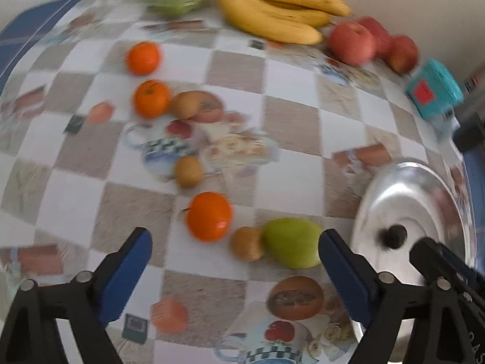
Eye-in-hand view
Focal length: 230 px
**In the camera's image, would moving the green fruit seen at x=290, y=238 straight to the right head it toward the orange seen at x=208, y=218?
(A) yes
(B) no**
(B)

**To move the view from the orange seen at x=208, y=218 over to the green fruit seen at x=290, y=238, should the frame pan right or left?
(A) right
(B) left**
(A)

